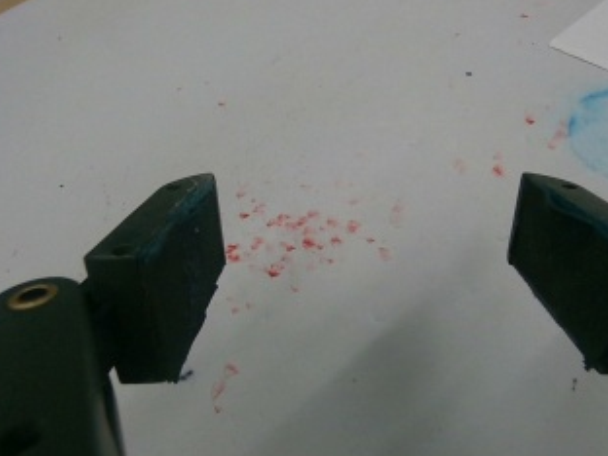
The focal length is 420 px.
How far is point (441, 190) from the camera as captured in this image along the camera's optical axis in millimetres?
156

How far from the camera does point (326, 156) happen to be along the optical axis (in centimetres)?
18.0

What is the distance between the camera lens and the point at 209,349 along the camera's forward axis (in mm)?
146

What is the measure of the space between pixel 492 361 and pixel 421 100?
0.116m

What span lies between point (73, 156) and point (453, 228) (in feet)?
0.614

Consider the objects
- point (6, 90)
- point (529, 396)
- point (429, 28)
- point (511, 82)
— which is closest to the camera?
point (529, 396)

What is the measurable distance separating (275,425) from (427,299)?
0.201ft

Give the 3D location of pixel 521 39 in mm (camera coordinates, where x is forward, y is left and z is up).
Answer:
(188, -102, 88)

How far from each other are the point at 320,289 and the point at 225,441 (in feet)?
0.181

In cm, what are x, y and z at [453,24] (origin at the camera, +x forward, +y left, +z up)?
(20.6, -7.5, 10.3)

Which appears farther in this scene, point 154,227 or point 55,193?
point 55,193

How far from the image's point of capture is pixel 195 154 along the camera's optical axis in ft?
0.658

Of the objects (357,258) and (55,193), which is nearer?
(357,258)

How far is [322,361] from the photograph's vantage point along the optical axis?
13.4 cm

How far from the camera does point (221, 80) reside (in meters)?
0.226

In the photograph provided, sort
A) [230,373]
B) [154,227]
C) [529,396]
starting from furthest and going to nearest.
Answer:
1. [230,373]
2. [529,396]
3. [154,227]

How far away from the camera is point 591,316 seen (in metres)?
0.077

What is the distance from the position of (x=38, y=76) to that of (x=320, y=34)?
0.177 metres

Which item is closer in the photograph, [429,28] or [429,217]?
[429,217]

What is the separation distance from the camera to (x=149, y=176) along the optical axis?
0.658 feet

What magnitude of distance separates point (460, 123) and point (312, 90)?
0.241 ft

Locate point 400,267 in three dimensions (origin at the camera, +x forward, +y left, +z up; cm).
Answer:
(14.4, -3.4, -1.4)

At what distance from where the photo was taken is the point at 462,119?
17.2 cm
